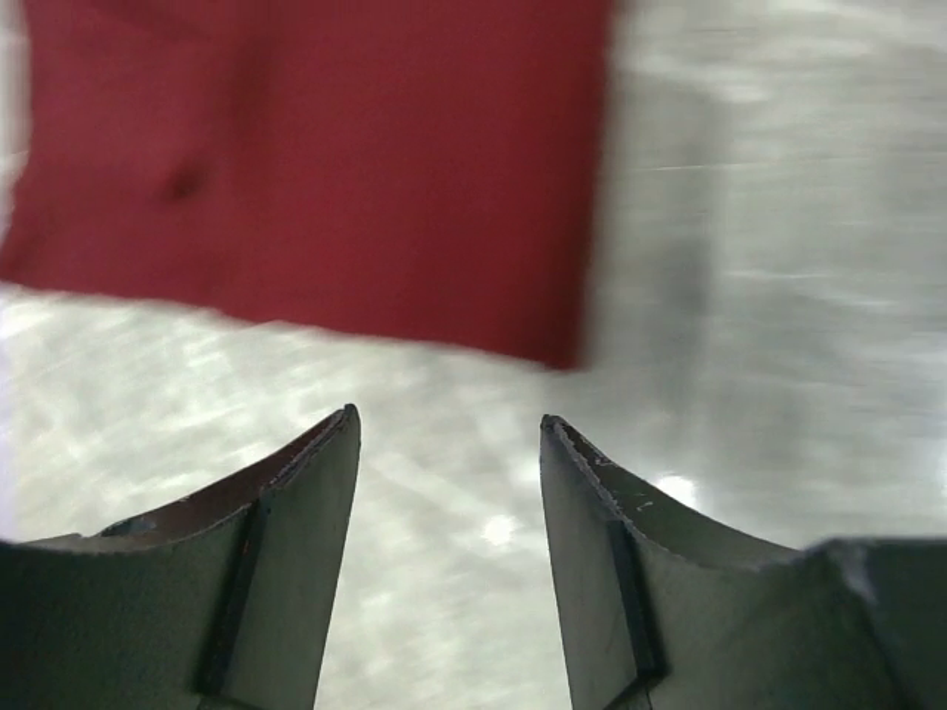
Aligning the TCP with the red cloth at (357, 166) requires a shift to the left.
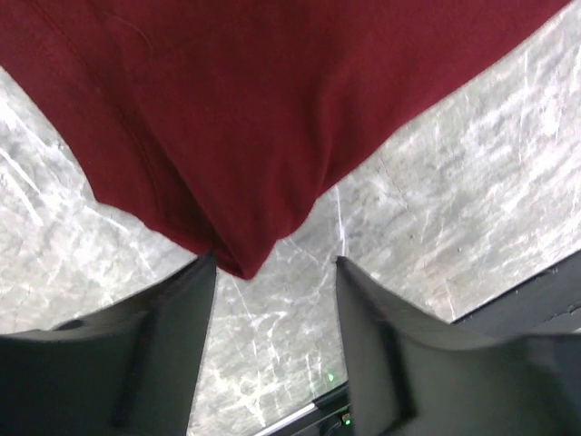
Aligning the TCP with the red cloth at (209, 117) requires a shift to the left.
